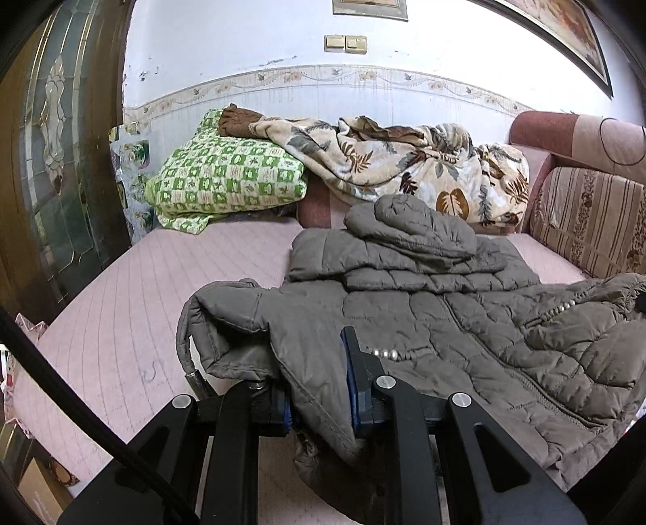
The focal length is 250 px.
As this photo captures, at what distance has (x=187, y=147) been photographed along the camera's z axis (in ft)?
2.274

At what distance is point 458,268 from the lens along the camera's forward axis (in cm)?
39.2

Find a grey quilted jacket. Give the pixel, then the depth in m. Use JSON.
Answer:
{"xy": [424, 323], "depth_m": 0.299}

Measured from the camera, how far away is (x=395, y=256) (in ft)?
1.306

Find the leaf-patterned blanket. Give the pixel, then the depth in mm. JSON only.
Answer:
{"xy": [404, 162], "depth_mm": 685}

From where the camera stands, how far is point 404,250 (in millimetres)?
402

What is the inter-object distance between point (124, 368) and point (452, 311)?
1.543ft

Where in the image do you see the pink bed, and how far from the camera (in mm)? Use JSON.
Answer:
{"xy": [121, 323], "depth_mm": 318}

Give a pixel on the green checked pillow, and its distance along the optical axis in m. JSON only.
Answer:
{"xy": [226, 178], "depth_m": 0.617}

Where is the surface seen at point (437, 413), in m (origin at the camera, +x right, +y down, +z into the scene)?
(0.035, 0.044, 0.061)

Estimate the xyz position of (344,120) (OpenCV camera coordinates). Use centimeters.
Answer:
(8.3, -55.1, 79.9)

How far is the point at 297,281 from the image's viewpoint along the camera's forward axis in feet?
1.294

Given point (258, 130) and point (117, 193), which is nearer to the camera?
point (258, 130)

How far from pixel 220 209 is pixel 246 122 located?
12.26 inches

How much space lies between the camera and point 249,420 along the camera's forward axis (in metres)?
0.061

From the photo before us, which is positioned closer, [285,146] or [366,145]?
[285,146]

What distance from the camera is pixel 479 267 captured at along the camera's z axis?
39.3cm

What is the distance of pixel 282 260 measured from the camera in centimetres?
53.1

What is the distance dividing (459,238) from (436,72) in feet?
2.850

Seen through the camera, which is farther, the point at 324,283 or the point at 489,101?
the point at 489,101

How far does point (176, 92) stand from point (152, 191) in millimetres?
570
